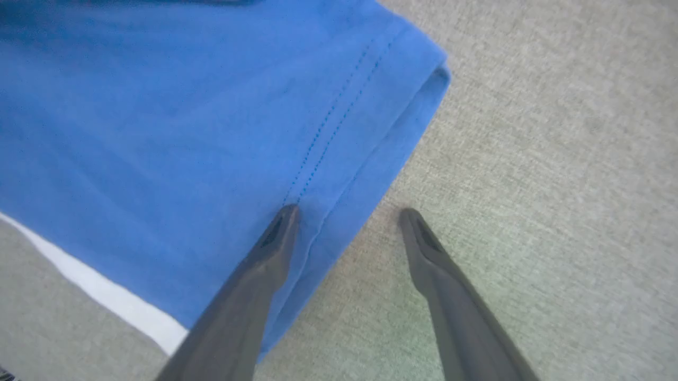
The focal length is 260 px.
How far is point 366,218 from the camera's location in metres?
0.10

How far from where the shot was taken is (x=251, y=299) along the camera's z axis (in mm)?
67

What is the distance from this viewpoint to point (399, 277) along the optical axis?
10.1 centimetres

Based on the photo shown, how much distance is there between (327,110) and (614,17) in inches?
4.67

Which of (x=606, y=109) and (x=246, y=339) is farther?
(x=606, y=109)

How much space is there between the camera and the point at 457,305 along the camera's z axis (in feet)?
0.22

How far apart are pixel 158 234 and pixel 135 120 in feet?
0.15

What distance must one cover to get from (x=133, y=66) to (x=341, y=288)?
118 mm

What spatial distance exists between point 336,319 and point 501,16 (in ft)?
0.44

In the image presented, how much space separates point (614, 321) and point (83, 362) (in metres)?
0.24

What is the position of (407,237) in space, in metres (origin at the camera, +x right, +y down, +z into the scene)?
(0.023, 0.017, 0.091)

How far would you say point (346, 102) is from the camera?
9.3 cm

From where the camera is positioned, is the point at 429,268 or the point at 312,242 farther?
the point at 312,242

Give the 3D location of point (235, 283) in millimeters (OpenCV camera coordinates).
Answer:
(-28, 25, 69)

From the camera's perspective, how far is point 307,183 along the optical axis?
9.7 centimetres

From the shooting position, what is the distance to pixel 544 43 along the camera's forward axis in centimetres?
9.6

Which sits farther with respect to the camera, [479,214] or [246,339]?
[479,214]

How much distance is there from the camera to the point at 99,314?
0.369 feet

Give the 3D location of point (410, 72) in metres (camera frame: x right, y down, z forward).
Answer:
(0.024, -0.040, 0.088)

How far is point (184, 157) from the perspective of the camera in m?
0.10

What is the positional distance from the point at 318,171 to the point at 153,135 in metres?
0.06
